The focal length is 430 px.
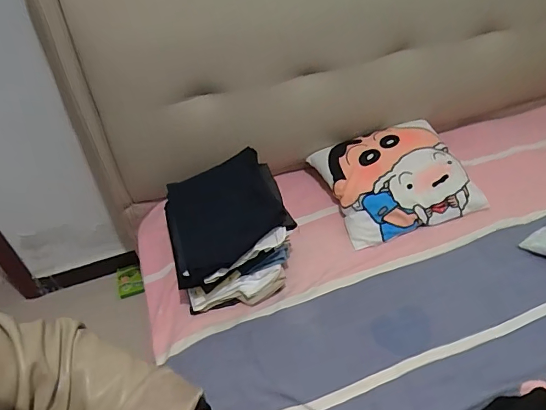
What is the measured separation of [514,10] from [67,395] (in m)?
1.726

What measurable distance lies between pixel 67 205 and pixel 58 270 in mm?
308

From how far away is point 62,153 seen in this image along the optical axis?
4.258 feet

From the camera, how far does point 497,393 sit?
87.4 cm

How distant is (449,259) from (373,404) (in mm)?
454

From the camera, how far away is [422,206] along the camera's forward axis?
1.197 m

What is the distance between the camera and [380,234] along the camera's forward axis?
1.187 m

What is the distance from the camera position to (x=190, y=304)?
104.8cm

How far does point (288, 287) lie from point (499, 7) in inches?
47.71

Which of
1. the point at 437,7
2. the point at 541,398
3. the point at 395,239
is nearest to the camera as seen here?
the point at 541,398

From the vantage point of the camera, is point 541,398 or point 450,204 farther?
point 450,204

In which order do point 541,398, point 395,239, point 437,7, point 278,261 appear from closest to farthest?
1. point 541,398
2. point 278,261
3. point 395,239
4. point 437,7

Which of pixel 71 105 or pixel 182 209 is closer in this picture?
pixel 182 209

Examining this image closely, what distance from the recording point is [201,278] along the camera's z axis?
91.8 cm

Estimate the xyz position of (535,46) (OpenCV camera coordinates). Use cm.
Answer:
(94.8, -57.2, 154.2)

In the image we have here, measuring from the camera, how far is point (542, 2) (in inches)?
58.11

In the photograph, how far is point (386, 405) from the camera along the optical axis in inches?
33.95

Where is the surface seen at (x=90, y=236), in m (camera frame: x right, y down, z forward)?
(-0.664, 0.115, 1.553)

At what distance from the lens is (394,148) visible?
1.266 metres

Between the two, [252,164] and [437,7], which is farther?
[437,7]

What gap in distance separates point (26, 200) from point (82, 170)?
10.37 inches

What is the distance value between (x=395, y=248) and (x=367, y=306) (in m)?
0.212

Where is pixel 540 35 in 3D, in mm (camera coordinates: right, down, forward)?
(956, -605, 1526)
